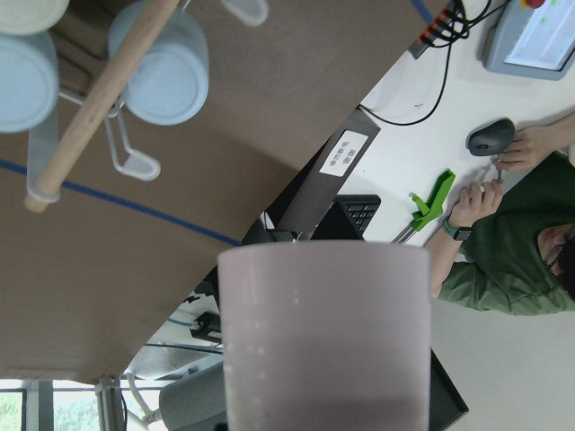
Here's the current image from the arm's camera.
I'm wondering how far pixel (x=455, y=68) is from pixel (x=321, y=313). [centimeters] A rough figure will do. Say it as you would aloud.
Seventy-one centimetres.
Estimate the camera's range to pixel (x=82, y=332). [centimeters] A rough figure will do. Say it as you would aloud.
Sixty-four centimetres.
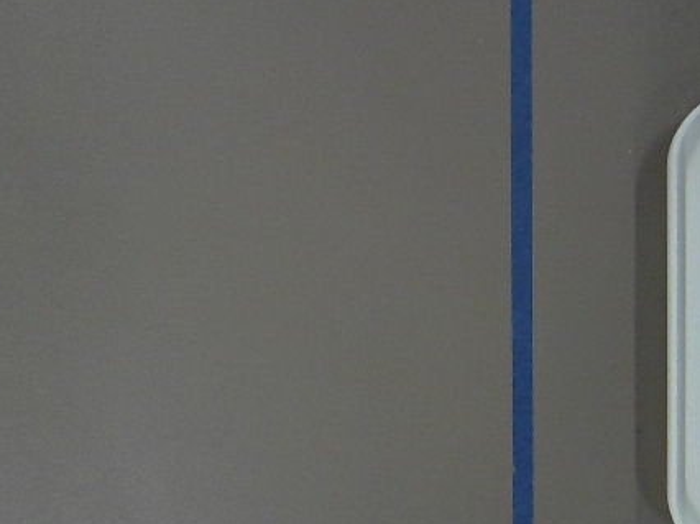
I'm wondering how far pixel (x=543, y=174) is from pixel (x=97, y=2). [centimeters] A rough figure will do. Say it as you would aloud.
Twenty-three centimetres.
Estimate the camera's range to pixel (x=534, y=398). [centimeters] A rough figure will do. Say it as you would aloud.
Thirty-six centimetres.
